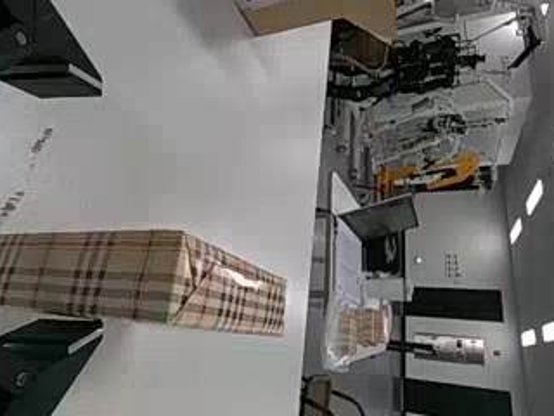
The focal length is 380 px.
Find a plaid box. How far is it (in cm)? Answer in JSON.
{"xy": [90, 274], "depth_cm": 13.7}
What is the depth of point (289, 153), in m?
0.52
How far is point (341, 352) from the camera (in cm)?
105.8
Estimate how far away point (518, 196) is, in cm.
576.1
